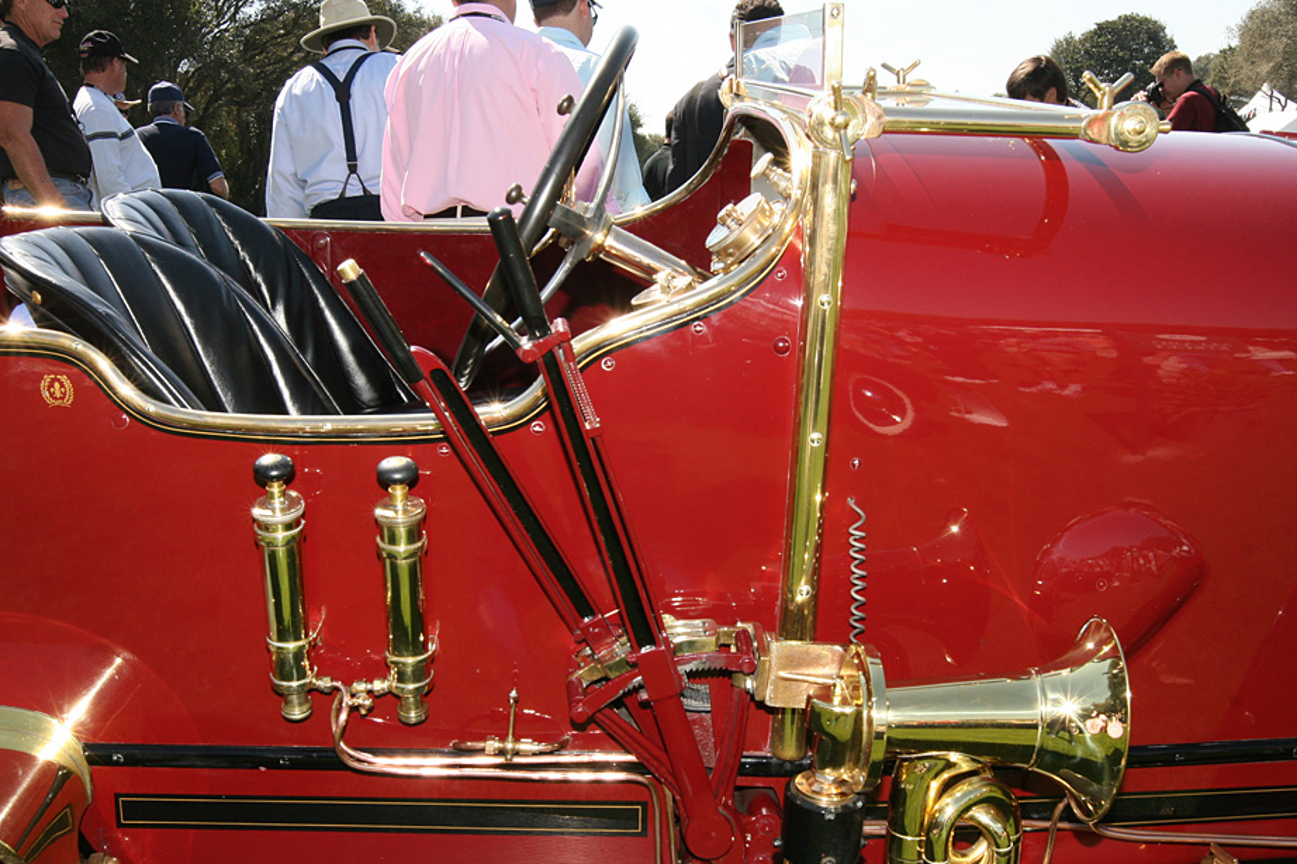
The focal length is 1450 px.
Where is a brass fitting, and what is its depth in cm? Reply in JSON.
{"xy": [283, 581], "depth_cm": 173.9}
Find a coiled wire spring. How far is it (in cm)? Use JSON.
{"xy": [857, 573], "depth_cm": 177.2}
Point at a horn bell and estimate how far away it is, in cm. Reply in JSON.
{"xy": [1030, 719], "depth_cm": 165.6}
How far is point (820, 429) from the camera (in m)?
1.696
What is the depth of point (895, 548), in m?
1.768
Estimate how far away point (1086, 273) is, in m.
1.730
